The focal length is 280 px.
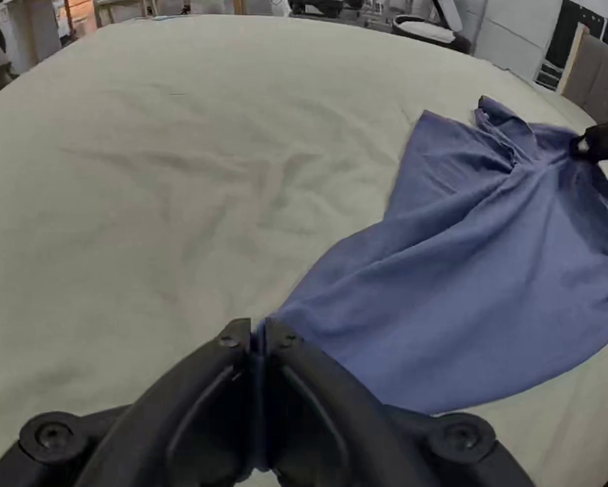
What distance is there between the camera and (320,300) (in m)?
0.174

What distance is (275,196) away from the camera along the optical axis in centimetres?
23.3

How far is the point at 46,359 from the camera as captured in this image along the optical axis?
0.401 feet

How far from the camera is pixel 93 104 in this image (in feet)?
0.974

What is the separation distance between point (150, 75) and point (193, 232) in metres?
0.362

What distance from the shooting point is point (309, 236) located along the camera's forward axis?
21.4cm

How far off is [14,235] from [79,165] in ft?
0.339

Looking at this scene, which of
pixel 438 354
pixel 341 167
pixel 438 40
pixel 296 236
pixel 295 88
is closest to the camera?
pixel 438 354

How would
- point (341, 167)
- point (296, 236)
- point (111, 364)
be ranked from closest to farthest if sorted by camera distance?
point (111, 364) → point (296, 236) → point (341, 167)

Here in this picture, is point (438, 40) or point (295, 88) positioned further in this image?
point (438, 40)

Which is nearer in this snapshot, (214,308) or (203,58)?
(214,308)

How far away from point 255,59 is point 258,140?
10.91 inches

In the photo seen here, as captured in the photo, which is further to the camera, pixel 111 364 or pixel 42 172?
pixel 42 172

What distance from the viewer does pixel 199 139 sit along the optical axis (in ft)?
0.878

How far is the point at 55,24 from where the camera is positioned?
1167 mm

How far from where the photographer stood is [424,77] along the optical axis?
494mm

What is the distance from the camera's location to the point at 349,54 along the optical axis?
1.685 feet

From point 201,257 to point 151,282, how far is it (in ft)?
0.129

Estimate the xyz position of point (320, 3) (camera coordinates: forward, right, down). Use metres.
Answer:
(2.545, 0.323, -2.810)

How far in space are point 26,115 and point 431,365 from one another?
619 millimetres

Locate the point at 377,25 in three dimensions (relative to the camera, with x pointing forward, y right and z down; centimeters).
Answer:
(277.5, 106.2, -266.2)

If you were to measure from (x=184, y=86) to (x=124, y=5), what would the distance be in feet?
8.876

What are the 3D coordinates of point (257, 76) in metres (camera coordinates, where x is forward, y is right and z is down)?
(0.382, -0.066, -0.258)
